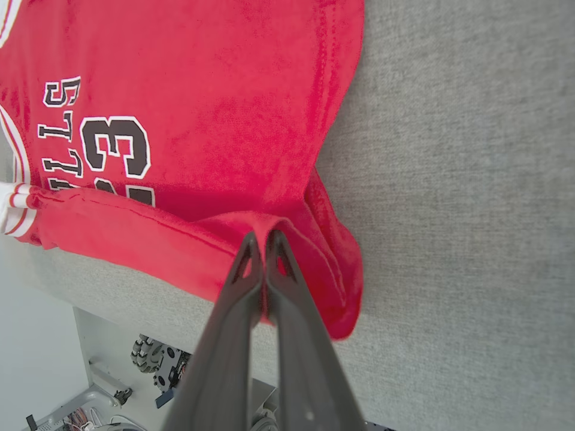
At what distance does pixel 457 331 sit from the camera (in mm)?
141

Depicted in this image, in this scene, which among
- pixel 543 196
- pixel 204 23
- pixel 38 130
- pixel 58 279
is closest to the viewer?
pixel 543 196

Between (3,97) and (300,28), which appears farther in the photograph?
(3,97)

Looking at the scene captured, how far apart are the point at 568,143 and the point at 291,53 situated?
0.371ft

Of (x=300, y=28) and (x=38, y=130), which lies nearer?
(x=300, y=28)

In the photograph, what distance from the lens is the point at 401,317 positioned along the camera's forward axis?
0.151 m

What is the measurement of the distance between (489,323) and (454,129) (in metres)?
0.084

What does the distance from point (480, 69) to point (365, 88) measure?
0.041 metres

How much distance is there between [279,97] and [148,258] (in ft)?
0.445

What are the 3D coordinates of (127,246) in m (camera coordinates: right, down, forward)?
(-0.118, 0.023, 0.206)

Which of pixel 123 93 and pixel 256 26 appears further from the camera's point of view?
pixel 123 93

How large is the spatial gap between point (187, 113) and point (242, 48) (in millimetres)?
51

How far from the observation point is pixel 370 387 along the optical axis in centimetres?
17.2

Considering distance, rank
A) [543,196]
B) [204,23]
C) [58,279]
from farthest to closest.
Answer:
1. [58,279]
2. [204,23]
3. [543,196]

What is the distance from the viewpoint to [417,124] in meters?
0.127

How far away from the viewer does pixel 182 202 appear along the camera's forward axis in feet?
0.640

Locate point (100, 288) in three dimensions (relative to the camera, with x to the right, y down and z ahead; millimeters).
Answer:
(-203, 80, 300)

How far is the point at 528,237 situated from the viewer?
12.0 cm

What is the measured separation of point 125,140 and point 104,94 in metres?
0.042

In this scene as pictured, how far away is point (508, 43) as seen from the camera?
0.361ft

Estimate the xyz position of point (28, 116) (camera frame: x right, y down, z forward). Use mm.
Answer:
(-272, -105, 276)

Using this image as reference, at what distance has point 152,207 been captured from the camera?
19.0 cm

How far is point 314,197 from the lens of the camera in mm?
149
